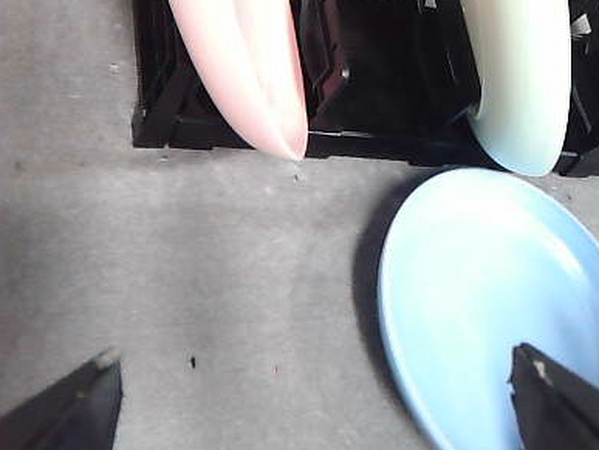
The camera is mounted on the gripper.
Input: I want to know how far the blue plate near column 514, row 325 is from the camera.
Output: About 425 millimeters.
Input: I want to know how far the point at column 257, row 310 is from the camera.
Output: About 358 millimeters.
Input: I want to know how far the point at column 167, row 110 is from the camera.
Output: About 333 millimeters.
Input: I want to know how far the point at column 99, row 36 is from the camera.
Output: About 375 millimeters.
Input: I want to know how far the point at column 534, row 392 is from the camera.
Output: About 109 millimeters.
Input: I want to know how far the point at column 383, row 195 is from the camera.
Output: About 420 millimeters.
